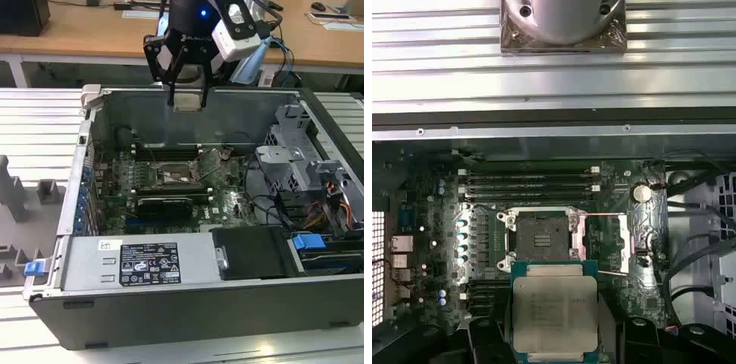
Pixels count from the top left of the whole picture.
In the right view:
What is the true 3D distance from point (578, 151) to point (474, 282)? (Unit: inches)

Close to 7.2 in.

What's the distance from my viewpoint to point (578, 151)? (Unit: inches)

Its depth is about 12.4 in.

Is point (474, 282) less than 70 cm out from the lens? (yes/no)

Yes.

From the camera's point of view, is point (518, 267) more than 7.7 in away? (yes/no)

No.

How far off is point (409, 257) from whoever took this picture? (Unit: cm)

It's 31.1 cm away.

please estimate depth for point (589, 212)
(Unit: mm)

Its depth is about 345 mm.

